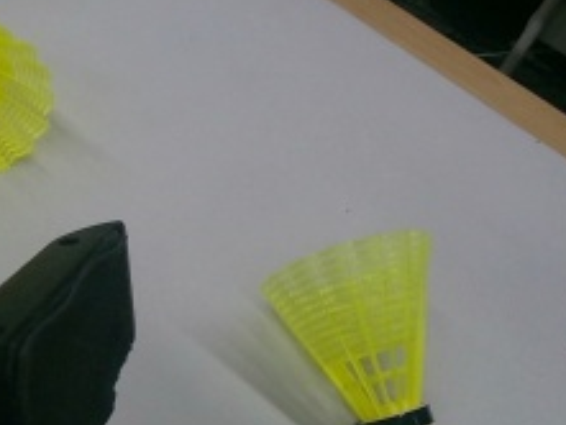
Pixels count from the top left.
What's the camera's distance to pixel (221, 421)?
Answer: Roughly 18.9 cm from the viewpoint.
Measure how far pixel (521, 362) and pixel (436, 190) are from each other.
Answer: That's roughly 10.2 cm.
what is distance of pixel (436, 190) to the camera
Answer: The camera is 30.3 cm from pixel (436, 190).
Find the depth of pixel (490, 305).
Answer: About 25.8 cm.
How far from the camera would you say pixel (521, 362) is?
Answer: Roughly 24.1 cm from the viewpoint.
